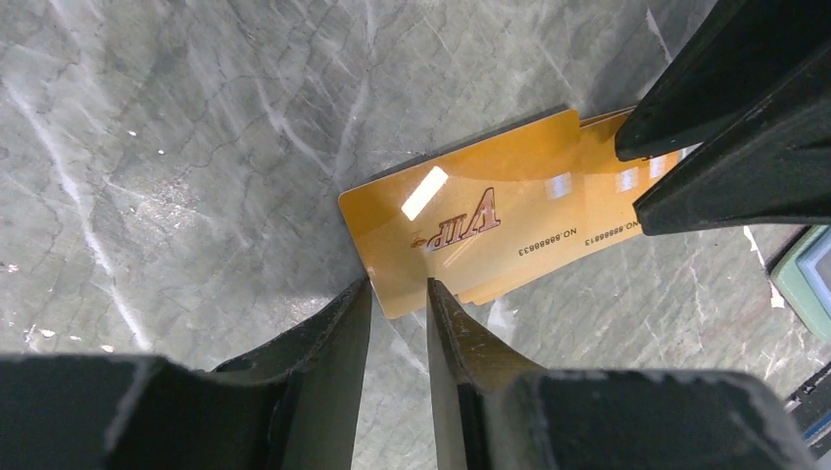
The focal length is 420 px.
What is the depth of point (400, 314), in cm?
16.1
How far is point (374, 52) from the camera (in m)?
0.120
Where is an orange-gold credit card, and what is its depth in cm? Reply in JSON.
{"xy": [451, 220], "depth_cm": 14.7}
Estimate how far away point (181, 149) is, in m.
0.115
